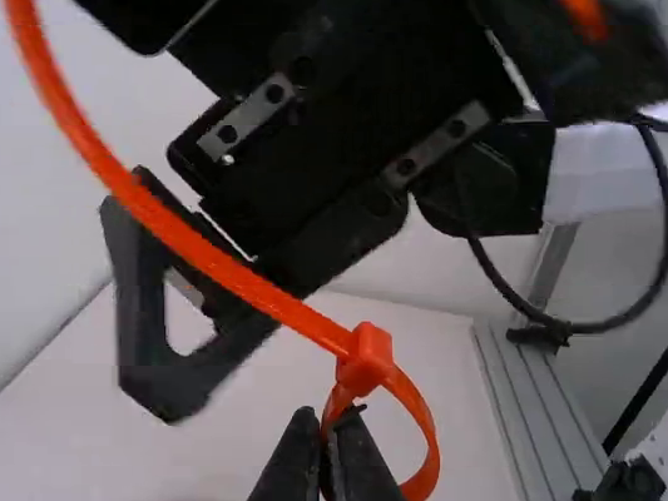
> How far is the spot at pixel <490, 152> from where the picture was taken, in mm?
220
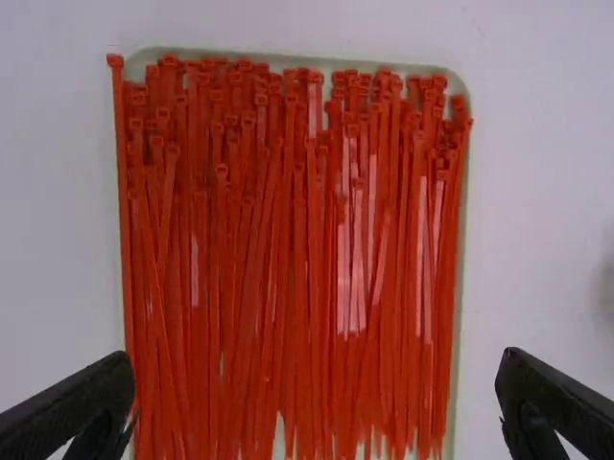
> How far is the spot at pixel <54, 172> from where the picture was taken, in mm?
258
